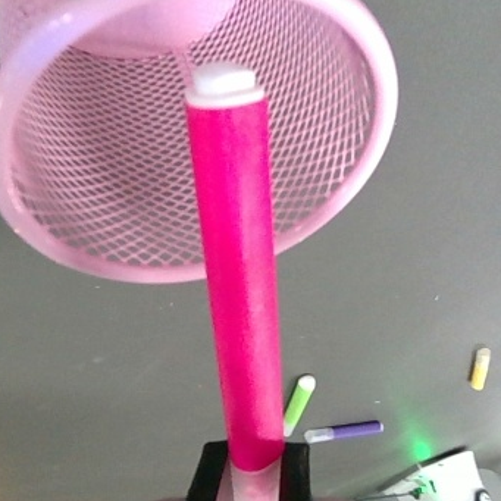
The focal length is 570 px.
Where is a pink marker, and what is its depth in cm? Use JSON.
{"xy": [228, 132], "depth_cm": 9.7}
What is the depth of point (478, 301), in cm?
51.7
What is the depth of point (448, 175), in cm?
33.3
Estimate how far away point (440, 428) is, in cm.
93.3
